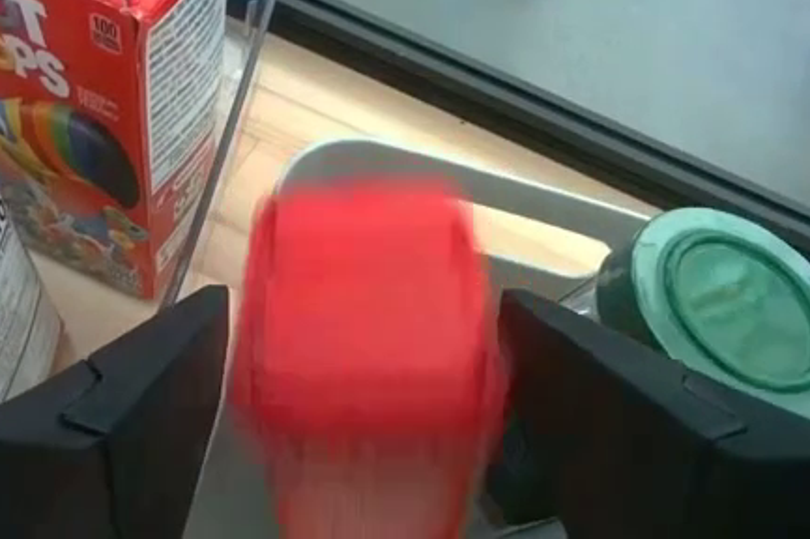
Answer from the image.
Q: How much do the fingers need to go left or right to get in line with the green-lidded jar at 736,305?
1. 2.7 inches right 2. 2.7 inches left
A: 1. 2.7 inches right
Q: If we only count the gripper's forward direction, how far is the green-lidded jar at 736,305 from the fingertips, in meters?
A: 0.006 meters
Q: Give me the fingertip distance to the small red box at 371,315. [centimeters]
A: 0.6 centimeters
